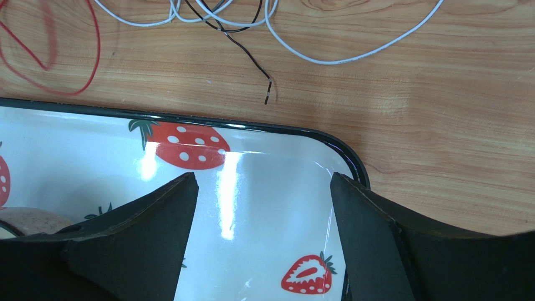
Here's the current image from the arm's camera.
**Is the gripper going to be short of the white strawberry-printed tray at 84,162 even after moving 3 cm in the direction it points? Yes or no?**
yes

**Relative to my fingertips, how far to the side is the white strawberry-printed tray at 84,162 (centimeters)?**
15.1 cm left

